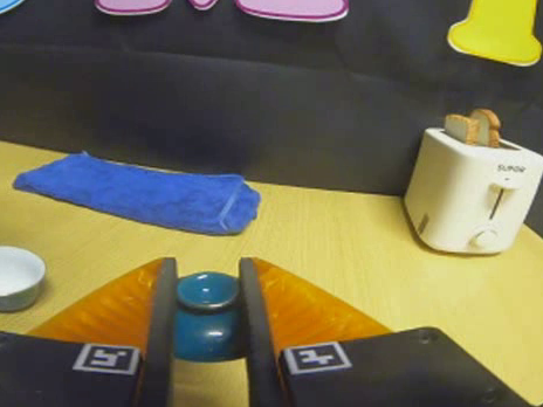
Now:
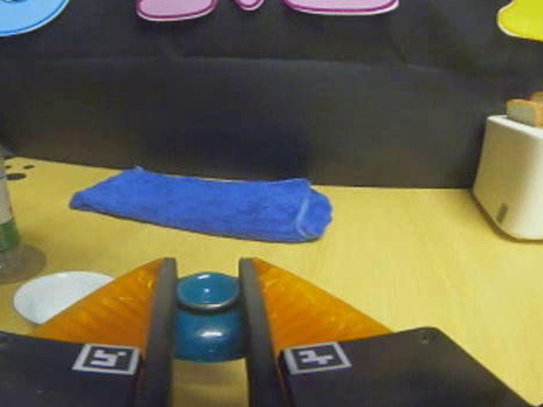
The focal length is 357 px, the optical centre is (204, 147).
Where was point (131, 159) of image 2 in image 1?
[75, 144]
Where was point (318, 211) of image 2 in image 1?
[244, 206]
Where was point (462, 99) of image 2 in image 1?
[402, 110]
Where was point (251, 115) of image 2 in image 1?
[190, 110]
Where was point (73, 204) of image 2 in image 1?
[16, 184]
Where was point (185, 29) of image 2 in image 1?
[139, 24]
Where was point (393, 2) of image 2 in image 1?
[343, 12]
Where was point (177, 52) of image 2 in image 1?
[128, 45]
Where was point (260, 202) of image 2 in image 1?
[191, 195]
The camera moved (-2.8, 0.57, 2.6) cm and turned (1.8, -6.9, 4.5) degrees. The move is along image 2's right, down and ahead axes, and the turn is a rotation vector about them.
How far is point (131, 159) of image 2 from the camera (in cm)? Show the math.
In image 1: (75, 144)
Lens distortion: too large to triangulate
Estimated depth ≈ 63.7 cm
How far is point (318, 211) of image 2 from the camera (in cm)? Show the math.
In image 1: (244, 206)
Lens distortion: too large to triangulate
Estimated depth ≈ 41.2 cm
